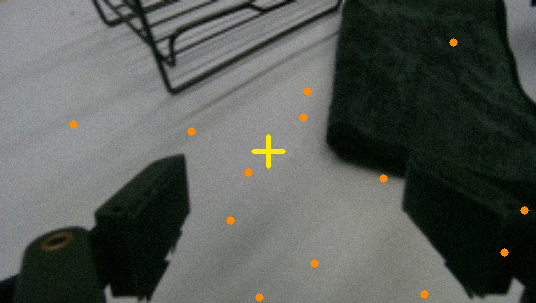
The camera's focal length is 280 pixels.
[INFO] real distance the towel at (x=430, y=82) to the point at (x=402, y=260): 5.2 inches
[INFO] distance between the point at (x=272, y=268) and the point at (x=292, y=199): 1.7 inches
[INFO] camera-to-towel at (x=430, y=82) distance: 8.1 inches
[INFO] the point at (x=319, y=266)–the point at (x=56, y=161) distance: 6.8 inches
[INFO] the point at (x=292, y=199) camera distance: 6.7 inches
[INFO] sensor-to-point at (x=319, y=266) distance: 5.9 inches
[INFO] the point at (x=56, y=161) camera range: 6.7 inches
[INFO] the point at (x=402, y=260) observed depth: 6.0 inches
